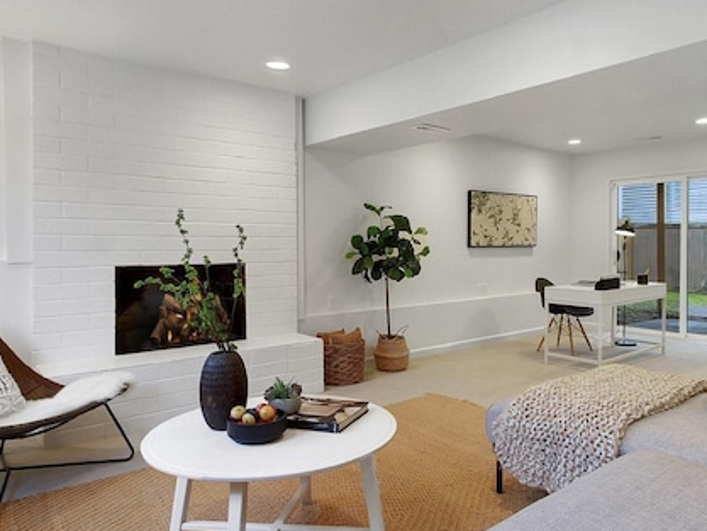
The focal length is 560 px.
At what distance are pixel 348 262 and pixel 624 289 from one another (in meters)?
2.68

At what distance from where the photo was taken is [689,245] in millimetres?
6401

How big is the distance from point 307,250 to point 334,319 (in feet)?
2.30

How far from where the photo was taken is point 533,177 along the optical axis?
7.05 metres

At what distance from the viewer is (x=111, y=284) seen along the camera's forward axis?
4.05 m

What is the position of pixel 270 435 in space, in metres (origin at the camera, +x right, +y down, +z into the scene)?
(-0.29, 0.61, 2.02)

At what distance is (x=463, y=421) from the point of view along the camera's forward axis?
12.0 ft

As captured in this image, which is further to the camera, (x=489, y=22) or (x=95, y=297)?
(x=95, y=297)

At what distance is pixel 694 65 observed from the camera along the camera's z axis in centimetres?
261

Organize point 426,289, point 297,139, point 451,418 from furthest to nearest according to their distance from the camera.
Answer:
point 426,289, point 297,139, point 451,418

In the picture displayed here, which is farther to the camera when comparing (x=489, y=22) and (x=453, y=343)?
(x=453, y=343)

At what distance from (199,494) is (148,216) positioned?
215cm

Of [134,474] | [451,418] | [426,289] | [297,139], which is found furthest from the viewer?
[426,289]

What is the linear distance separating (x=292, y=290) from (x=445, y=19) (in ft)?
8.29

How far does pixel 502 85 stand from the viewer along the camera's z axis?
3226 millimetres

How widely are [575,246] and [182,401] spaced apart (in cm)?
571

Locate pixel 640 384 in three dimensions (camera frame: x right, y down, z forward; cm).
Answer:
(134, 55, 246)

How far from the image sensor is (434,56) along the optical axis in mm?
3693

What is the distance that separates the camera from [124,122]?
4113 millimetres

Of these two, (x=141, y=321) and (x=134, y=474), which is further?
(x=141, y=321)

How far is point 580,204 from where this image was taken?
24.6 feet

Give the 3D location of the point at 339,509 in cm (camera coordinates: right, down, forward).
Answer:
(-6, 110, 249)

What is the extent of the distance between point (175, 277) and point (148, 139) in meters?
0.97
